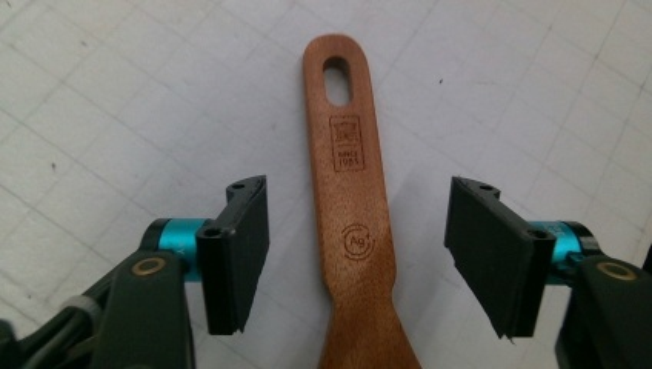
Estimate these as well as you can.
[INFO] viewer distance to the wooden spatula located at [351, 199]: 11.3 centimetres
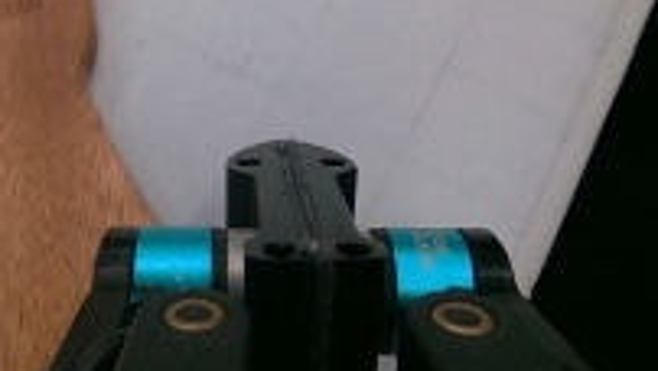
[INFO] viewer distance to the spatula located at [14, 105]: 11.1 centimetres
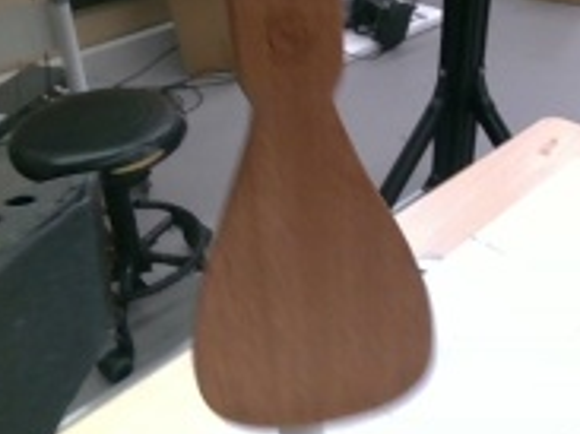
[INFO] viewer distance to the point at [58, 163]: 117.4 centimetres
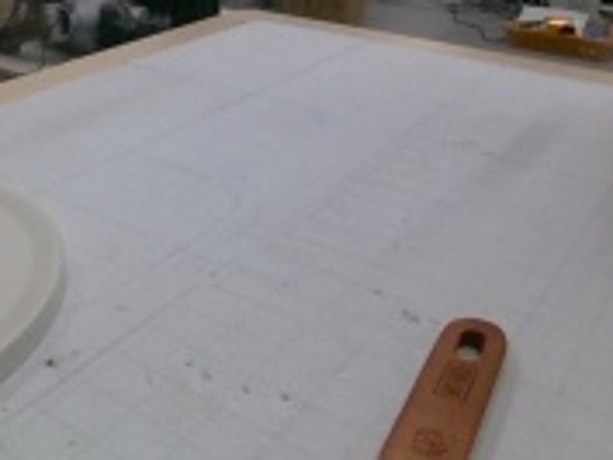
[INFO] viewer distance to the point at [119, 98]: 53.6 centimetres
